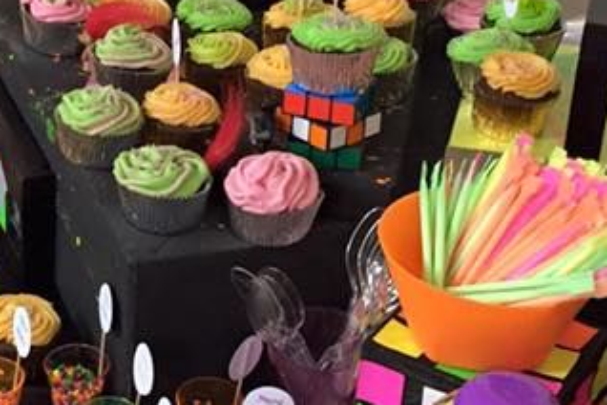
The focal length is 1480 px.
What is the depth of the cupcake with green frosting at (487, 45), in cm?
147.5
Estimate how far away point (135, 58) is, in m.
1.438
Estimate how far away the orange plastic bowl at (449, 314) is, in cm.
109.6
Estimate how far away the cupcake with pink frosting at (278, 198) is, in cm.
126.7
